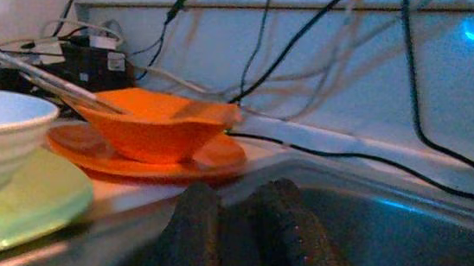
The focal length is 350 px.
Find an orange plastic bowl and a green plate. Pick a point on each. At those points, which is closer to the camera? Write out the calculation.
Orange plastic bowl: at (167, 127), depth ≈ 30.3 cm
Green plate: at (49, 190), depth ≈ 25.0 cm
Depths: 25.0 < 30.3
Closer to the camera: green plate
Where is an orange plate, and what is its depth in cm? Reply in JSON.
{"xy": [219, 160], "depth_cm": 38.3}
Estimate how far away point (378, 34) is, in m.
0.401
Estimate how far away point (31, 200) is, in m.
0.228
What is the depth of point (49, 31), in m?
0.749
